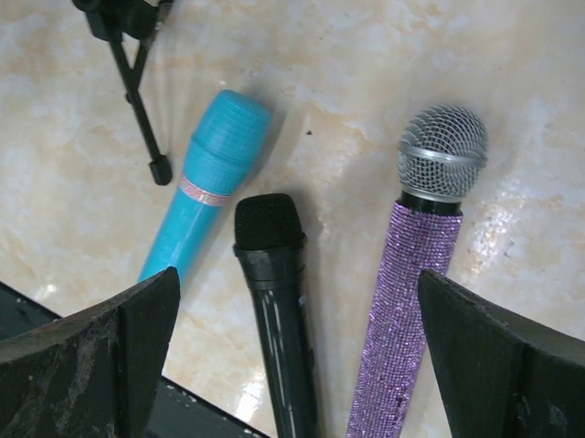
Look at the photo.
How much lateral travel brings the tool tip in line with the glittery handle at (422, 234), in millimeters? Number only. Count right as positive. +70
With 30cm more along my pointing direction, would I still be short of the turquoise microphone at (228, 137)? no
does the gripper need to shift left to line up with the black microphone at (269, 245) yes
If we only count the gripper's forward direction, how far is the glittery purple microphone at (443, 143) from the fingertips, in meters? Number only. 0.085
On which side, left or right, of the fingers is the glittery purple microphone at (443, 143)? right
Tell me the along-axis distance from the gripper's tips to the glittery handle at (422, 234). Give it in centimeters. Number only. 6.0
